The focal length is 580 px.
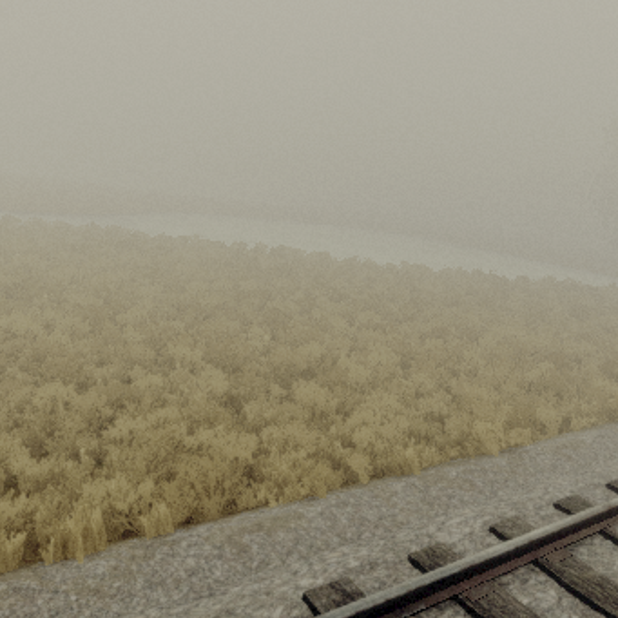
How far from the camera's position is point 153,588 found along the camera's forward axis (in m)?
5.01

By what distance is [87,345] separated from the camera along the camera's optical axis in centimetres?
1078

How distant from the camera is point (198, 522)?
664 centimetres

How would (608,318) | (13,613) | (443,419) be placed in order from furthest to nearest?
(608,318)
(443,419)
(13,613)

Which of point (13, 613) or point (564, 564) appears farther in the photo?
point (564, 564)

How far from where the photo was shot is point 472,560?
5.10m

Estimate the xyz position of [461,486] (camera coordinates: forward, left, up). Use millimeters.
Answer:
(7126, -1810, -2019)

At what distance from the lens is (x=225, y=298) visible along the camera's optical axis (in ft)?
49.4

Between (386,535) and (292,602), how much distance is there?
1433 mm

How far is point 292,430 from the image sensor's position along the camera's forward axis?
7.97m

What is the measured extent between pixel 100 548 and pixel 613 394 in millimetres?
9408

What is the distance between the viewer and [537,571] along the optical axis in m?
5.48

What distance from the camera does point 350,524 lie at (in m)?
6.12

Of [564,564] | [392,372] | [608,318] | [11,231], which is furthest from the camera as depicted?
[11,231]

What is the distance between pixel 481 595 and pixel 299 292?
12.9m

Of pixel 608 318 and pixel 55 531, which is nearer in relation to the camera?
pixel 55 531

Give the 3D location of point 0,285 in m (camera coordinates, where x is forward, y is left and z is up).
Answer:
(14.31, 7.20, 0.67)

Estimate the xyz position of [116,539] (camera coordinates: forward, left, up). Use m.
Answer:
(6.44, 1.89, -2.23)

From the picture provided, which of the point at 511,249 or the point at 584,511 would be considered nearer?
the point at 584,511

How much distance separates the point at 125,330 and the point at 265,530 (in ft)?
21.3

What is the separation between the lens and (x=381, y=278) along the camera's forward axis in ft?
76.0

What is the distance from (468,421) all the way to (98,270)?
12895 mm

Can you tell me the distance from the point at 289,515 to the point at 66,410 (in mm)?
4016
